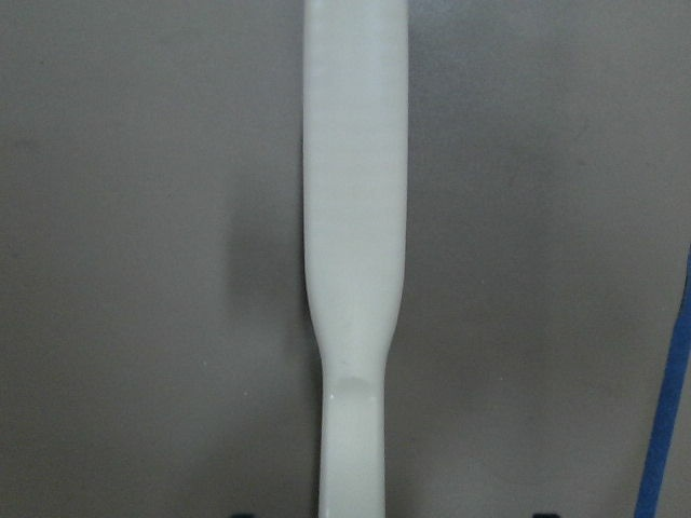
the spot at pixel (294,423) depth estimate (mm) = 253
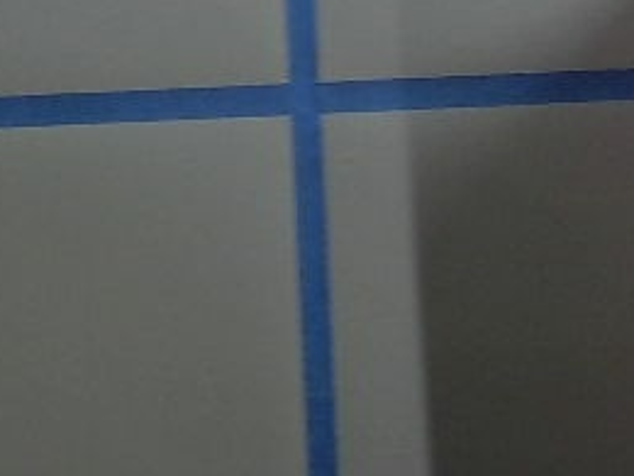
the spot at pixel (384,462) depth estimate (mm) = 363
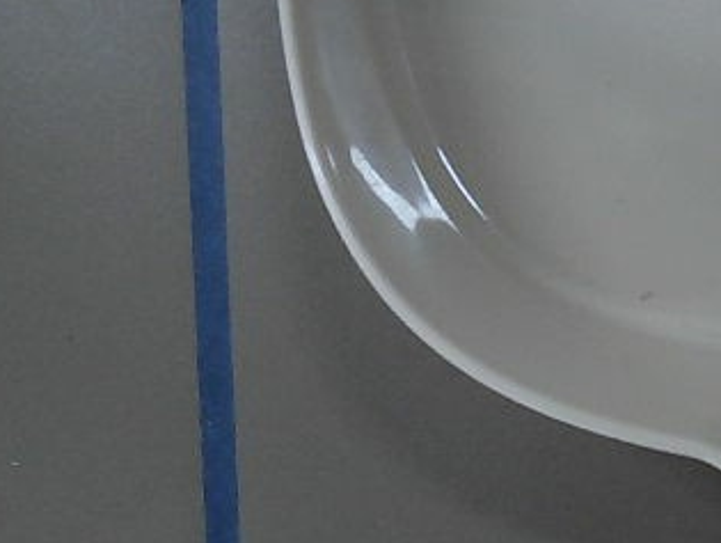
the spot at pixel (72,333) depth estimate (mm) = 298
